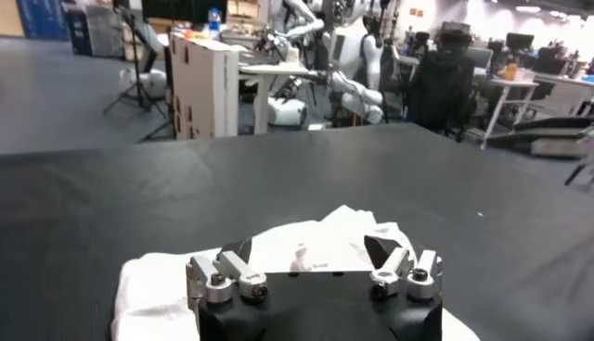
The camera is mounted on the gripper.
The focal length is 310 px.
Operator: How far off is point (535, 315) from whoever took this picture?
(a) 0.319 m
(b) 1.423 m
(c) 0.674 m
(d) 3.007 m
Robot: (a) 0.319 m
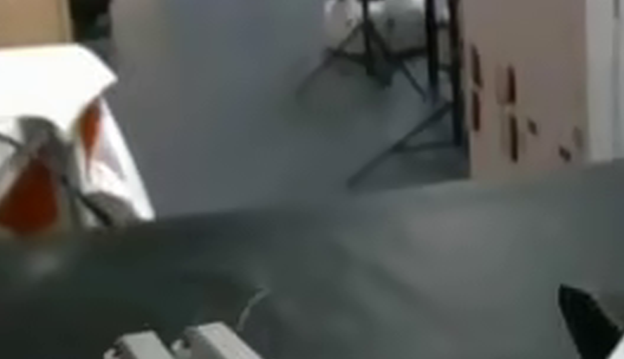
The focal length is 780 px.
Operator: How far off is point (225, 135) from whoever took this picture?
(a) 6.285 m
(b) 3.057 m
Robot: (b) 3.057 m
